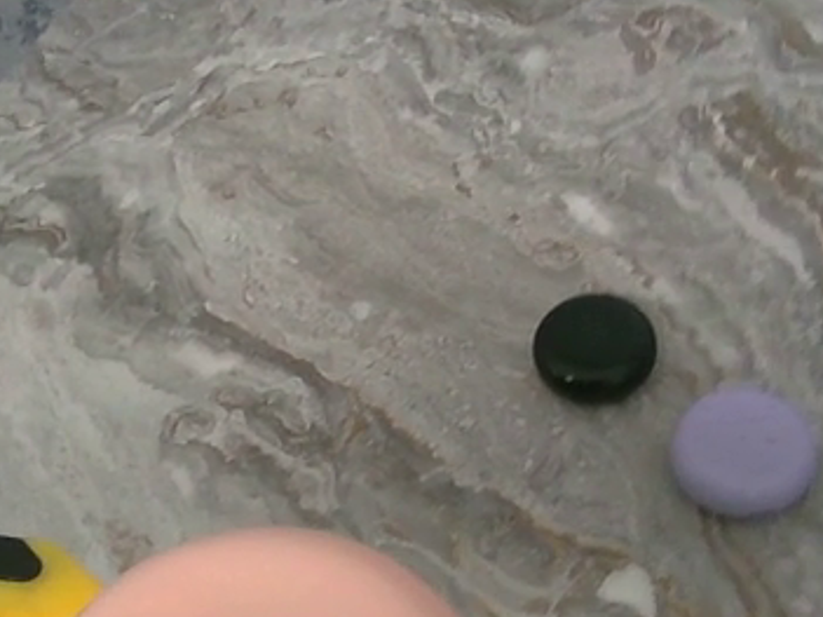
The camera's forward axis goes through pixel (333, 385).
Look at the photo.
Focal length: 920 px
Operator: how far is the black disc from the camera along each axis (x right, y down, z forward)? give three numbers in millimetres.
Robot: 106, -16, 367
